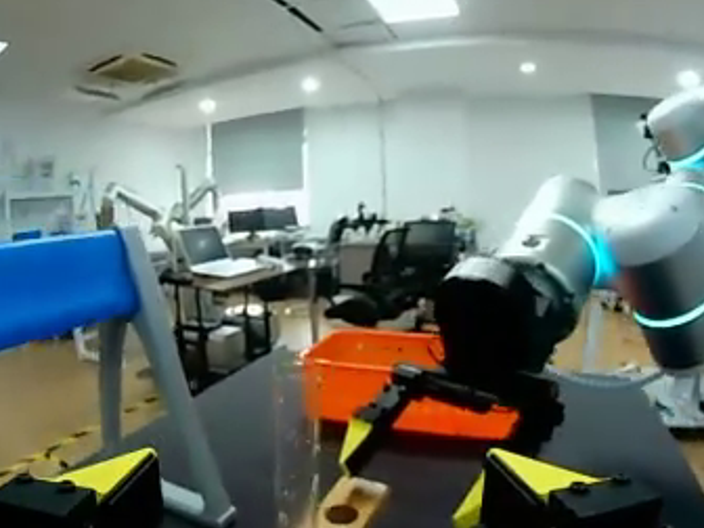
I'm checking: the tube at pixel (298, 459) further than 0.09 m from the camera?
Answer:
Yes
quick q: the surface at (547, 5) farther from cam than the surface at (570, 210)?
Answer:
Yes
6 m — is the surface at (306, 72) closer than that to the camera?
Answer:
Yes
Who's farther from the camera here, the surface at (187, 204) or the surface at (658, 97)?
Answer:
The surface at (658, 97)
